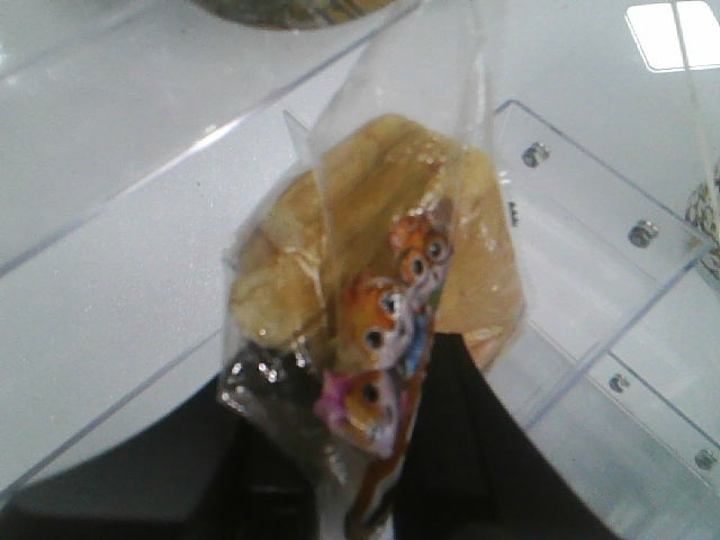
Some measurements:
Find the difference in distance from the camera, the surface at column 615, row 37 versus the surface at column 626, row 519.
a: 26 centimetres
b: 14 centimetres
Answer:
b: 14 centimetres
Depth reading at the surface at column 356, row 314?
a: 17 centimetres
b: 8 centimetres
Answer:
b: 8 centimetres
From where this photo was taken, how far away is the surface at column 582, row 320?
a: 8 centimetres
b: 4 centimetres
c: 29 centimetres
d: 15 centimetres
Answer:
c: 29 centimetres
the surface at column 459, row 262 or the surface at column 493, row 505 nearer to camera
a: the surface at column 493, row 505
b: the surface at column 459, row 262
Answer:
a: the surface at column 493, row 505
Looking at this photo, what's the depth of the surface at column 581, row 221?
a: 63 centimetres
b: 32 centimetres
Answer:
b: 32 centimetres
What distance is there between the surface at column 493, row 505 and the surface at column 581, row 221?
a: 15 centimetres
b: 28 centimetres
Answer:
b: 28 centimetres
